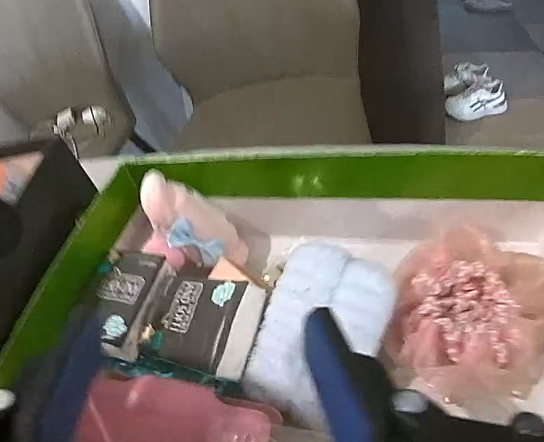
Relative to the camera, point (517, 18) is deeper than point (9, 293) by 59.9 in.
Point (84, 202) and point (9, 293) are 3.3 in apart.
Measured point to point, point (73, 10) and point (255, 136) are 22.6 in apart.
